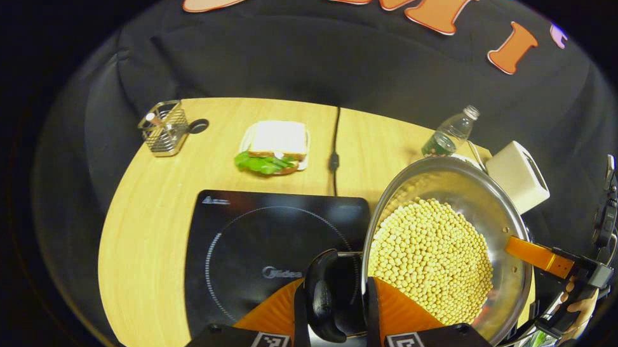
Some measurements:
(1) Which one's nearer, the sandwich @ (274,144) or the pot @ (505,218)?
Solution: pot
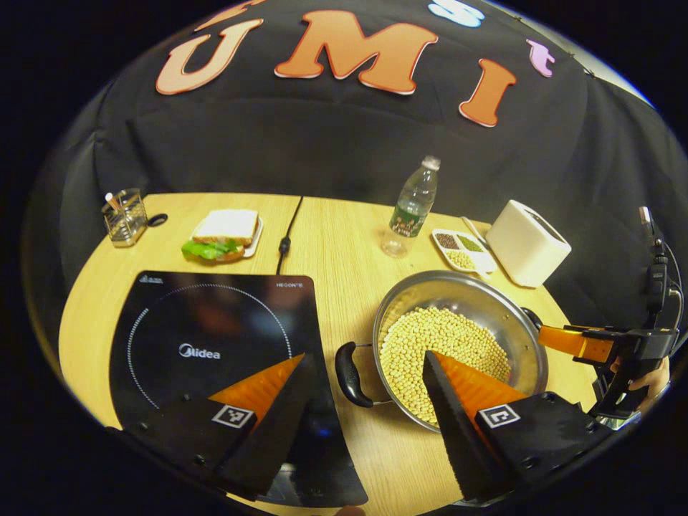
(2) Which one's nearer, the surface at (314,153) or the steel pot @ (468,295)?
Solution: steel pot @ (468,295)
